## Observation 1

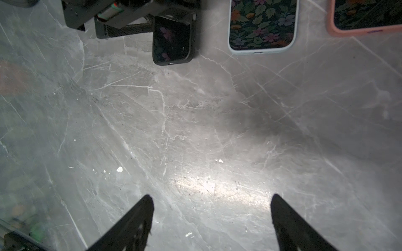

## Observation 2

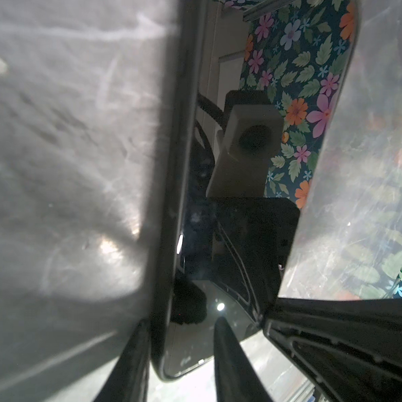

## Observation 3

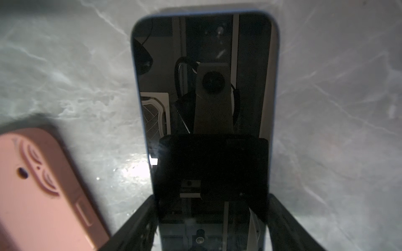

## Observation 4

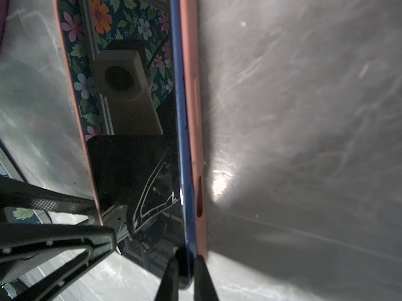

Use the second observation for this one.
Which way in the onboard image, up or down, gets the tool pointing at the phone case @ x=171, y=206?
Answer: up
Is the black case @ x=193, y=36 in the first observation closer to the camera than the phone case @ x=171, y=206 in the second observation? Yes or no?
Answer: no
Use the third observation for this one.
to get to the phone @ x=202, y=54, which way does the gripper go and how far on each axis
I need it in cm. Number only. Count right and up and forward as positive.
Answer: (-0.2, 8.3, 2.5)
